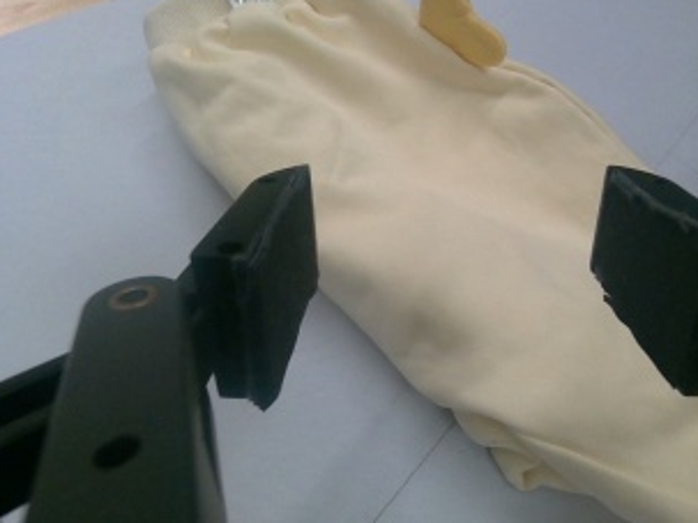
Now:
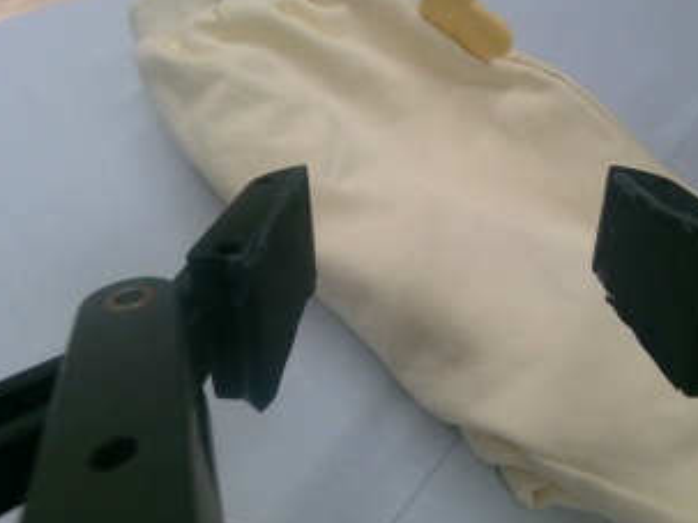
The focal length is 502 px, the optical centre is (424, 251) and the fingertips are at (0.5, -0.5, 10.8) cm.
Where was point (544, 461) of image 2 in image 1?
[534, 442]
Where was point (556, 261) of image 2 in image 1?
[550, 259]
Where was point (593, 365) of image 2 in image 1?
[589, 361]
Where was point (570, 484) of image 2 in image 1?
[558, 465]
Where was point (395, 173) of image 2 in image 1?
[394, 174]
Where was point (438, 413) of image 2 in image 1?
[433, 397]
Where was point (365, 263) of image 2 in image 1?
[365, 257]
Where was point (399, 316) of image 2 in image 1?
[398, 306]
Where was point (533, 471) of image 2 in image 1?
[523, 453]
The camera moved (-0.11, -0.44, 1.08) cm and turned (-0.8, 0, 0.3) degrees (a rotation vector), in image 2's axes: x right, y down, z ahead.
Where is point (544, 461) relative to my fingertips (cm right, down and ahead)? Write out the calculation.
Same point in image 1: (534, 442)
Lens distortion: small
With the camera's turn undone = (534, 442) rotated by (0.8, 0, -0.3) degrees = (534, 433)
Disparity in y = 433 − 461 = -28 px
Pixels from centre = 433 − 251 = 182 px
Depth = (focal length × move down − pixels from centre × move ahead) ÷ disparity = (502 × (-0.44) − 182 × 1.08) ÷ (-28) = (-220.88 − 196.56) ÷ (-28) = -417.44 ÷ (-28) = 14.9 cm
Right of the camera = (x − centre x) × depth ÷ focal length = (544 − 424) × 14.9 ÷ 502 = 3.6 cm
Down from the camera = (y − centre y) × depth ÷ focal length = (461 − 251) × 14.9 ÷ 502 = 6.2 cm
Offset = (right, down, depth) − fingertips = (3.6, 6.2, 14.9) − (0.5, -0.5, 10.8) = (3.1, 6.7, 4.1) cm
If I closed now, would that point be between the fingertips? no
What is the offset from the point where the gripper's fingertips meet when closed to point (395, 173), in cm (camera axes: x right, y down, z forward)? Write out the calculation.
Same point in image 1: (394, 174)
Lens distortion: small
With the camera's turn undone = (394, 174) rotated by (0.8, 0, -0.3) degrees = (394, 167)
Disparity in y = 167 − 173 = -6 px, too small to triangulate
Depth ≈ 20.4 cm
Right of the camera = (x − centre x) × depth ÷ focal length = (395 − 424) × 20.4 ÷ 502 = -1.2 cm
Down from the camera = (y − centre y) × depth ÷ focal length = (173 − 251) × 20.4 ÷ 502 = -3.2 cm
Offset = (right, down, depth) − fingertips = (-1.2, -3.2, 20.4) − (0.5, -0.5, 10.8) = (-1.7, -2.7, 9.6) cm
If I closed now, would that point be between the fingertips? no
